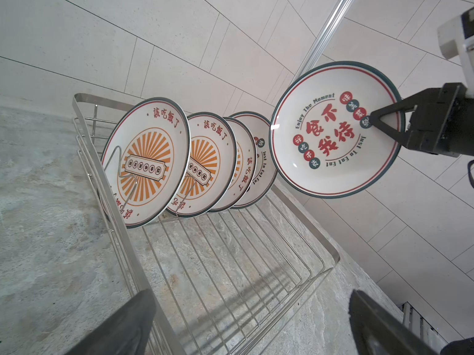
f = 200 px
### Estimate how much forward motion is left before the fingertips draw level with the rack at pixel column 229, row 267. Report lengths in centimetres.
20.2

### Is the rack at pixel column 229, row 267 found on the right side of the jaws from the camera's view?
Nope

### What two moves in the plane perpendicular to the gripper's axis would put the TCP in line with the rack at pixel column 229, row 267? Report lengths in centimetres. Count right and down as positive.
(-3.5, 20.0)

